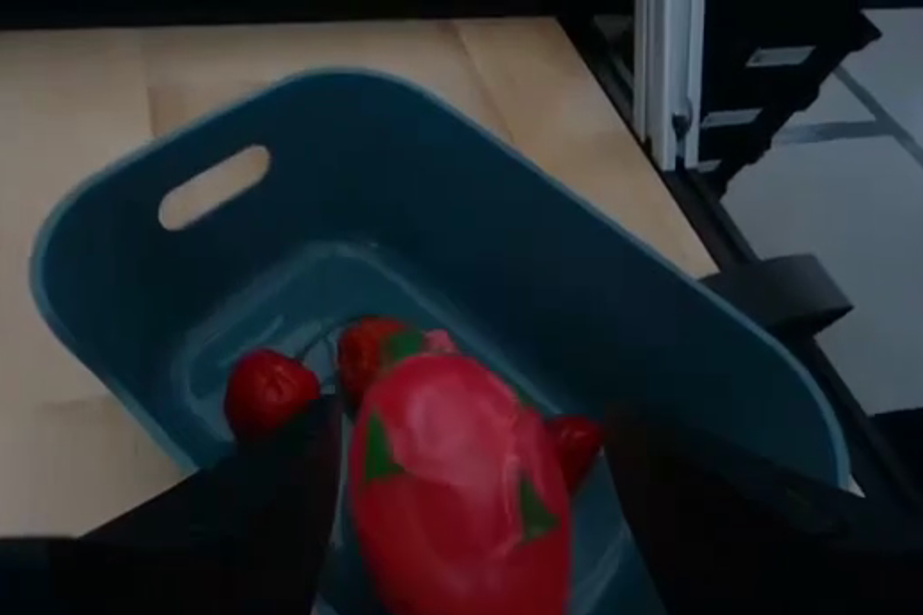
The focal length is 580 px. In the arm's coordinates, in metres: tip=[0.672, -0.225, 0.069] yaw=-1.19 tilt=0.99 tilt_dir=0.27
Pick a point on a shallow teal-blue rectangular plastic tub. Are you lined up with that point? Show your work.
Shallow teal-blue rectangular plastic tub: at (439, 232)
Going straight down, the gripper lands at: (426, 521)
Gap right in the image ≈ -0.001 m
Gap up in the image ≈ 0.075 m
Image right, in the arm's axes = (cos(yaw), sin(yaw)) = (cos(-1.19), sin(-1.19)) = (0.372, -0.928)
Image up, in the arm's axes = (-sin(yaw), cos(yaw)) = (0.928, 0.372)
Move = gap right × image right + gap up × image up = -0.001 × (0.372, -0.928) + 0.075 × (0.928, 0.372) = (0.069, 0.029) m
New position = tip + move = (0.672, -0.225) + (0.069, 0.029) = (0.741, -0.196) m
Length of the move = √(0.069² + 0.029²) = 0.075 m
Lined up (within 0.02 m)? 0.075 ≥ 0.02, so no
